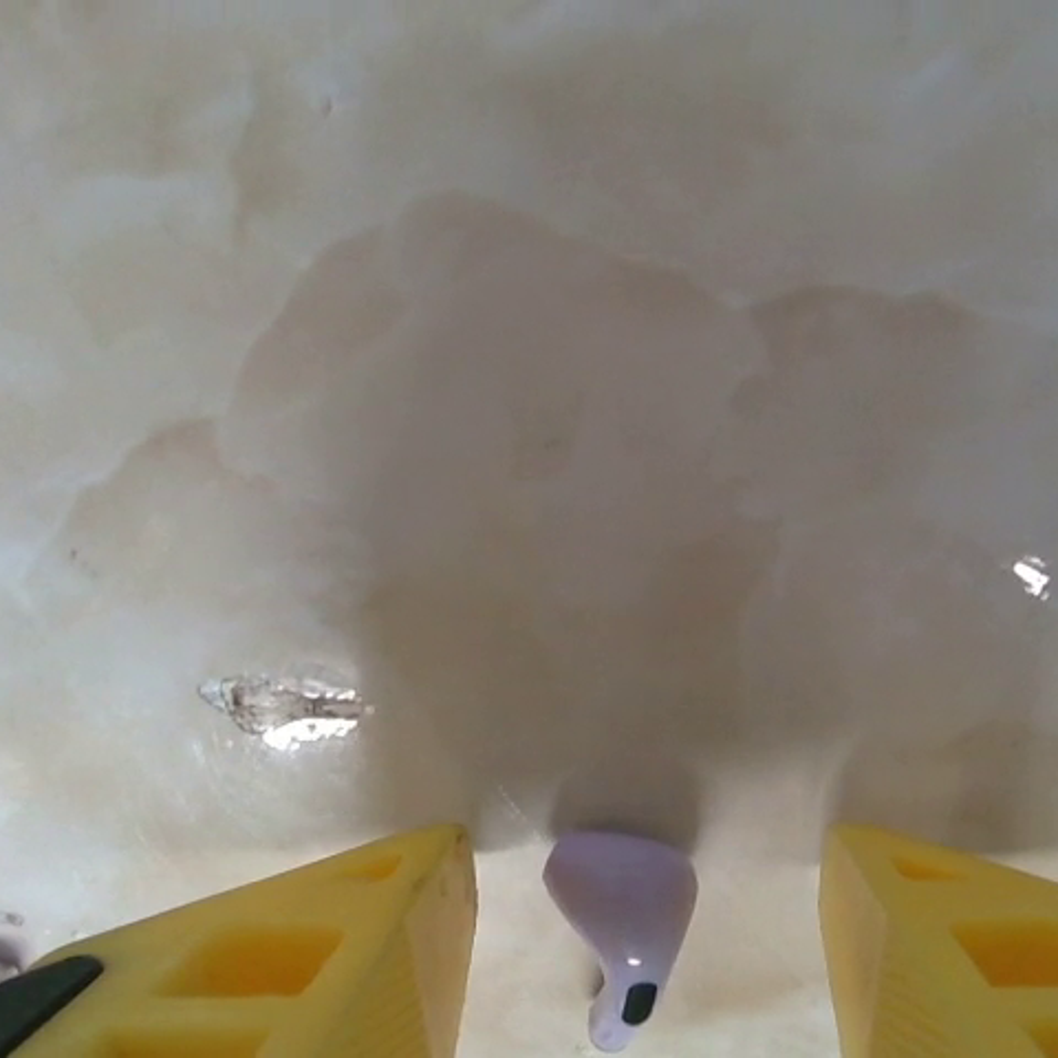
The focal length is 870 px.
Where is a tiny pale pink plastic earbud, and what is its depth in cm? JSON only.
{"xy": [627, 891], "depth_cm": 8.9}
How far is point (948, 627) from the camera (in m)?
0.086
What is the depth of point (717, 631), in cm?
8.7
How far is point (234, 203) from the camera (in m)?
0.074
